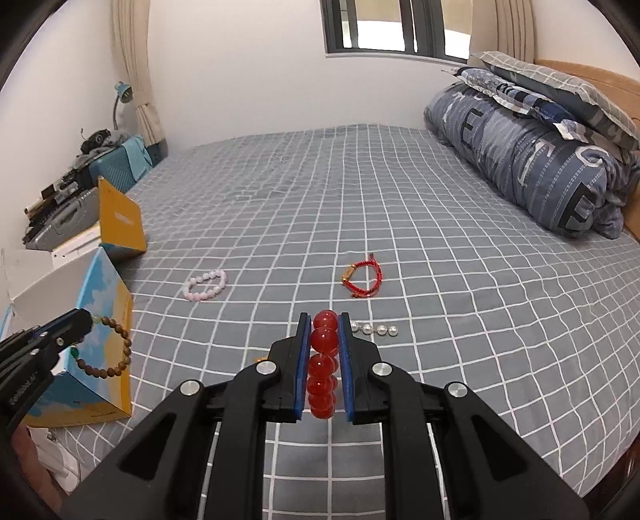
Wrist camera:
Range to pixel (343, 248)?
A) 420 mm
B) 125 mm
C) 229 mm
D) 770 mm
A
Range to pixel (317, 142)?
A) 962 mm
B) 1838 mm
A
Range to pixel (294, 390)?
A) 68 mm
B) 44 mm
A
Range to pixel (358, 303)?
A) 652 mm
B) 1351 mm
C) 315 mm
C
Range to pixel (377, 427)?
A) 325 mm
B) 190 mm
B
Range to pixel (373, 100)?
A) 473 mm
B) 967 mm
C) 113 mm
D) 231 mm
B
